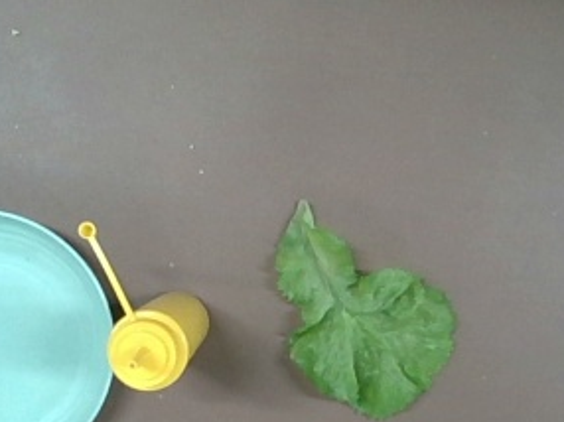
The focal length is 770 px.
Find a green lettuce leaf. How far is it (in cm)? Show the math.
Pixel: (373, 340)
Edges: (278, 274), (435, 377)
Apparent size = sqrt((435 - 278)^2 + (377 - 274)^2) = 188 px
Actual size: about 14.2 cm
Depth = focal length * actual size / apparent size = 770 * 14.2 / 188 = 58.2 cm
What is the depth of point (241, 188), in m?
0.577
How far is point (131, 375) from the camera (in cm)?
43.5
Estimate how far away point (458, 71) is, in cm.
57.0
